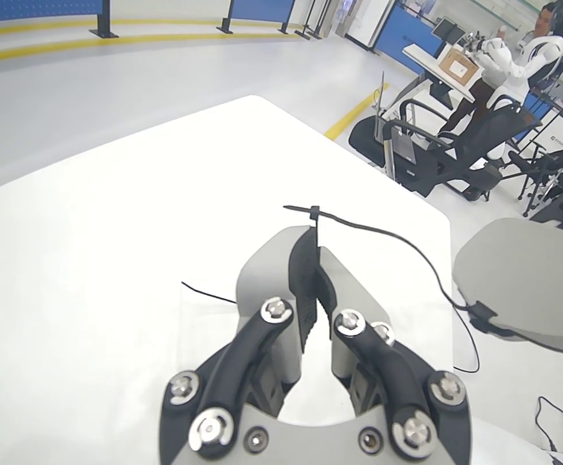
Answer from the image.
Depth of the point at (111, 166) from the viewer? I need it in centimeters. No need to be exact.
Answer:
39 centimeters
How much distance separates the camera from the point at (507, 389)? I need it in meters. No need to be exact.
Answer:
1.21 meters
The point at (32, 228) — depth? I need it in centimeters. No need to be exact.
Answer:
29 centimeters
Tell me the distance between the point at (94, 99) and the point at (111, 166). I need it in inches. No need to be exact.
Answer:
58 inches
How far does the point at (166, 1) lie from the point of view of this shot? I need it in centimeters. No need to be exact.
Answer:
224 centimeters
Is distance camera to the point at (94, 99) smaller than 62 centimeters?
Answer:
nope
